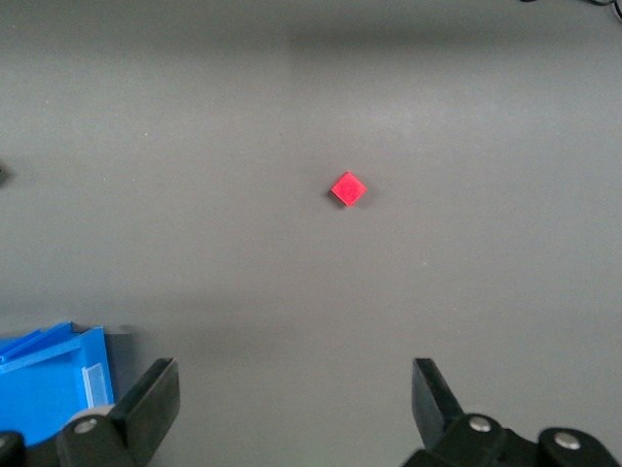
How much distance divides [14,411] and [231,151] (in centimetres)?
55.1

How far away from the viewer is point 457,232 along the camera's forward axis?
0.599 meters

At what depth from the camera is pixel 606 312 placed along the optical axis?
61.4 cm

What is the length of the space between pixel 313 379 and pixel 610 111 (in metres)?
0.598

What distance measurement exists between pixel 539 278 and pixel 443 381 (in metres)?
0.568

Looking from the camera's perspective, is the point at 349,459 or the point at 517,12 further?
the point at 349,459

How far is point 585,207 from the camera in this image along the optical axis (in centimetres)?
59.0

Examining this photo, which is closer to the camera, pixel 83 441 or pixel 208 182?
pixel 83 441

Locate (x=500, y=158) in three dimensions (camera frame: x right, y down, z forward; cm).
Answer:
(28.0, -11.1, 58.2)

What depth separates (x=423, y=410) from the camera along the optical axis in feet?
0.435

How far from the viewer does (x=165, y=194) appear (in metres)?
0.598

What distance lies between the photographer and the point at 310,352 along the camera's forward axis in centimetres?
63.1

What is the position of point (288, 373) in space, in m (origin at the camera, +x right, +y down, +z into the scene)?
(-0.035, 0.224, 0.637)

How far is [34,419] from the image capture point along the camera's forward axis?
2.121 feet

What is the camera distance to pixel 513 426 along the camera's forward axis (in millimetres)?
644

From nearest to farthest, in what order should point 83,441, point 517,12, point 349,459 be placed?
point 83,441, point 517,12, point 349,459

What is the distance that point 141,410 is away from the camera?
0.396 ft

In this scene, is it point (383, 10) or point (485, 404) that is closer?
point (383, 10)

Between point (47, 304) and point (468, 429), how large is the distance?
69.6cm

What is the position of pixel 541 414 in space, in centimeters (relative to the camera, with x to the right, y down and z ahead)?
(37.4, 29.5, 64.0)

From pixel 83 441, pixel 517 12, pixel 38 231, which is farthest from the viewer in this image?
pixel 38 231

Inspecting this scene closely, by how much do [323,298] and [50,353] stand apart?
381 mm

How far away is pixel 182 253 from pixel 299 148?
0.778ft
